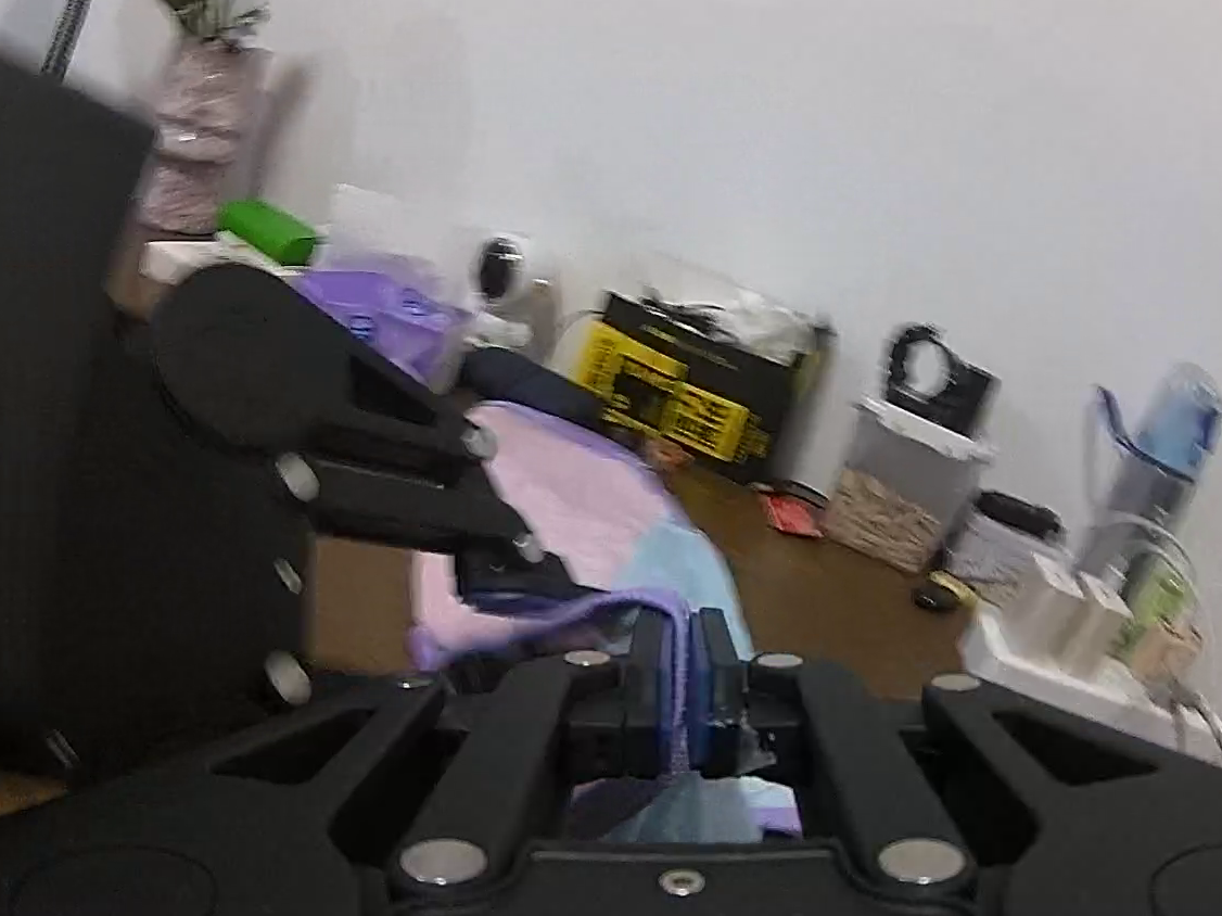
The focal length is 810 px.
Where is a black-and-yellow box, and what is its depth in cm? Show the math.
Position in the image: (677, 382)
Edges: (587, 338), (795, 409)
Size in the image = √((795 − 587)² + (409 − 338)²) = 220 px
Physical size ≈ 18.6 cm
Depth = focal length × physical size / size in the image = 810 × 18.6 / 220 = 68.5 cm
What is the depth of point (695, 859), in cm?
5.9
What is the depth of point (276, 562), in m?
0.13
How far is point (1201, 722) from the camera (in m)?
0.45
